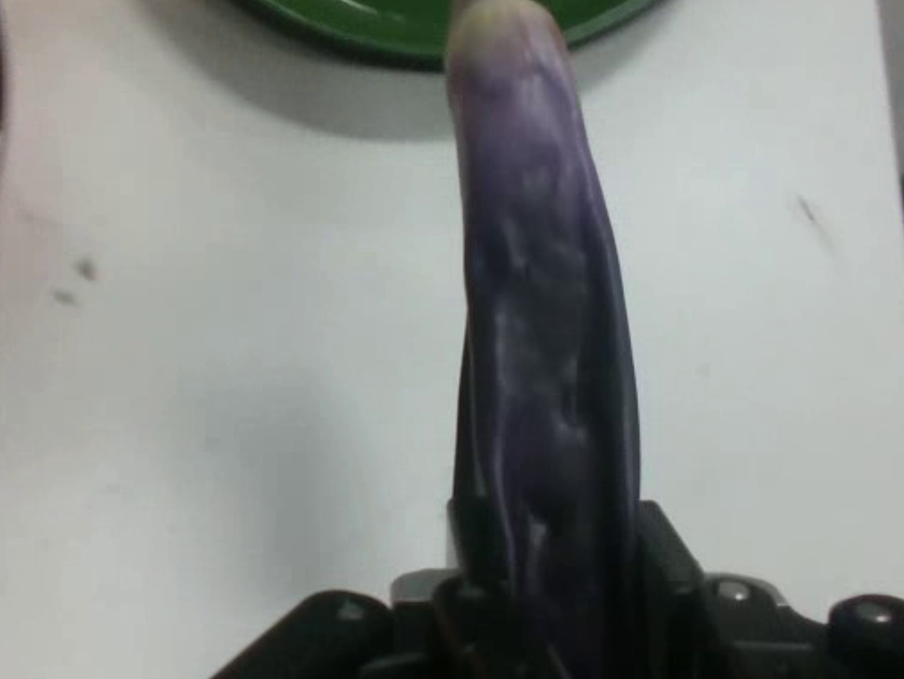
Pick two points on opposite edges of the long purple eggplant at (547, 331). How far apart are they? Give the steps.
Real size ≈ 2.4 cm
Endpoints: (469, 337), (625, 326)
Apparent size = √((625 − 469)² + (337 − 326)²) = 156 px
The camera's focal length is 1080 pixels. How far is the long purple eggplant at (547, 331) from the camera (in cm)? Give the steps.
Distance = focal length × real size / apparent size = 1080 × 2.4 / 156 = 16.6 cm
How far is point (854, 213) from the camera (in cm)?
36.9
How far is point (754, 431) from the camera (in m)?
0.352
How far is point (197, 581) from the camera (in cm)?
33.1
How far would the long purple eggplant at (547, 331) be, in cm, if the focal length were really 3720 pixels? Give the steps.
Distance = focal length × real size / apparent size = 3720 × 2.4 / 156 = 57.2 cm
